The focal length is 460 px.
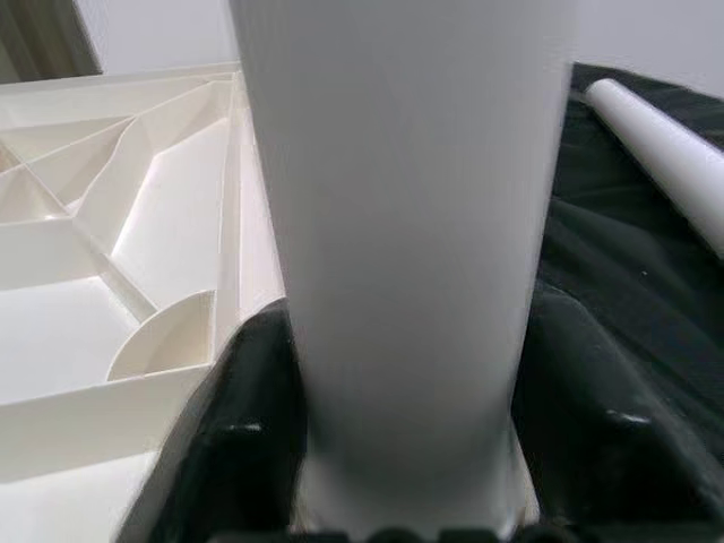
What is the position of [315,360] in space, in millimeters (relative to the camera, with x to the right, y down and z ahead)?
(-7, 13, 65)

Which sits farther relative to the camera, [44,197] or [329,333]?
[44,197]

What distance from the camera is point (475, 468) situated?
71 mm

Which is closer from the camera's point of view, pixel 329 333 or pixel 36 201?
pixel 329 333

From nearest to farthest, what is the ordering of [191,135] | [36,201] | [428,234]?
[428,234], [36,201], [191,135]

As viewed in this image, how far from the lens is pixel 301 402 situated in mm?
69

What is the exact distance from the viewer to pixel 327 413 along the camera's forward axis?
0.226 feet

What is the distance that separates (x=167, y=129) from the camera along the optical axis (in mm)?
303

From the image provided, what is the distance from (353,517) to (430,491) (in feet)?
0.05

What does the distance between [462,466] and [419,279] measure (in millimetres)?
34

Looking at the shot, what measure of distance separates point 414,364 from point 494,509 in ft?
0.11

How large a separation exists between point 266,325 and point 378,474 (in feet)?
0.10

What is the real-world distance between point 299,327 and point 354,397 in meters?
0.01

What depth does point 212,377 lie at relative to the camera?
0.213 feet

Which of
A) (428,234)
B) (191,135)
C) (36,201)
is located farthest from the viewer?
(191,135)

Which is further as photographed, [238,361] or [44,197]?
[44,197]

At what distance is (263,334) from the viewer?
0.07 metres

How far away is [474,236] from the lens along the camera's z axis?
0.05 meters

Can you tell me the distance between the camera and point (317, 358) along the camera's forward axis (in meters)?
0.06

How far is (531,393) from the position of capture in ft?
0.21

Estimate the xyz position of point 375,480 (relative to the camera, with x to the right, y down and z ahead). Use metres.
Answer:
(0.002, 0.034, 0.073)

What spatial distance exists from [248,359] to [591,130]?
0.36 m

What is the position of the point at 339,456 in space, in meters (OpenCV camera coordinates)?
(-0.004, 0.030, 0.073)
